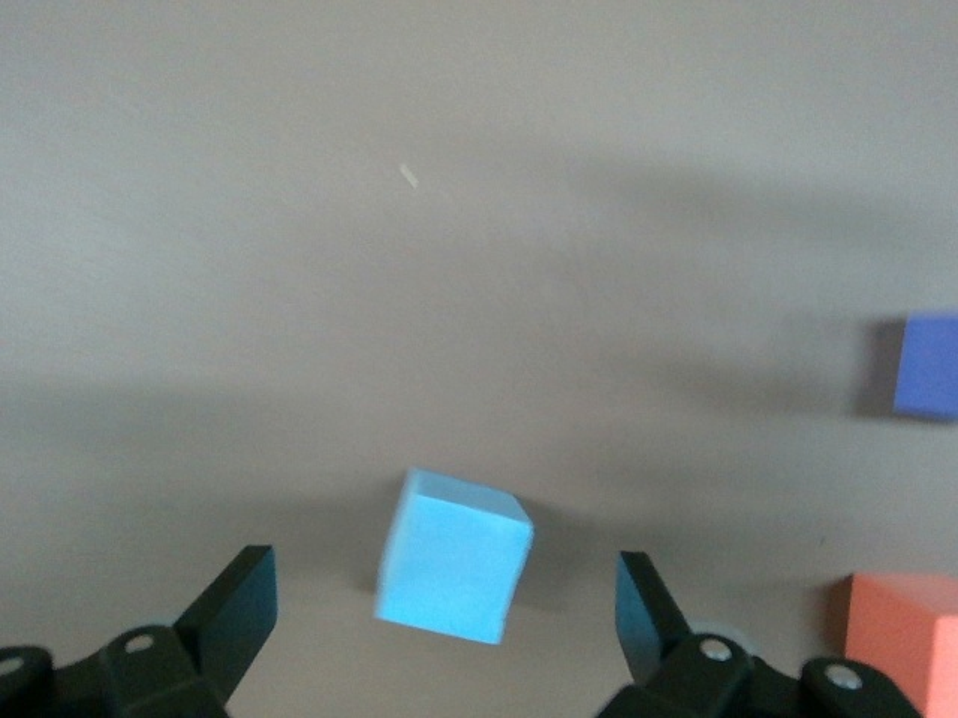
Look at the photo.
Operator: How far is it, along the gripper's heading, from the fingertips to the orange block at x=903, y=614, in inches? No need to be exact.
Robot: 5
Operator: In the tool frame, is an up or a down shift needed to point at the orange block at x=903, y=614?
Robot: down
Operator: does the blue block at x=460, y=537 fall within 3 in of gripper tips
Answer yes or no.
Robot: No
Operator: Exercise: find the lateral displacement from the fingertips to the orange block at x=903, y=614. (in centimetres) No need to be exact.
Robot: 23 right
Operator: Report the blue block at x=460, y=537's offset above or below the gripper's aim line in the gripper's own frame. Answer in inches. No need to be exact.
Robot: 1 down
